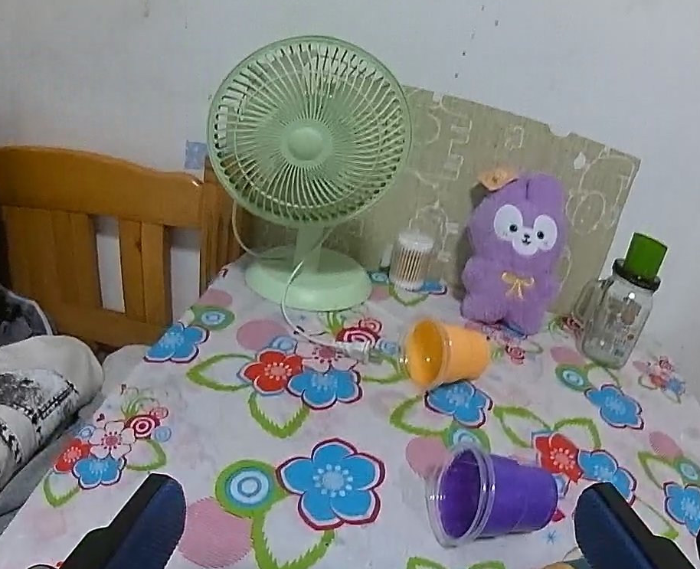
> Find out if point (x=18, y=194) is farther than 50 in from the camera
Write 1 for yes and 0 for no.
0
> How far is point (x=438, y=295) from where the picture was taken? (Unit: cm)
69.6 cm
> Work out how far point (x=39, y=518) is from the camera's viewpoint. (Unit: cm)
25.7 cm
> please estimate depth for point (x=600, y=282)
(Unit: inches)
23.3 in
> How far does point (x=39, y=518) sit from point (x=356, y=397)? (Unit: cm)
31.2 cm
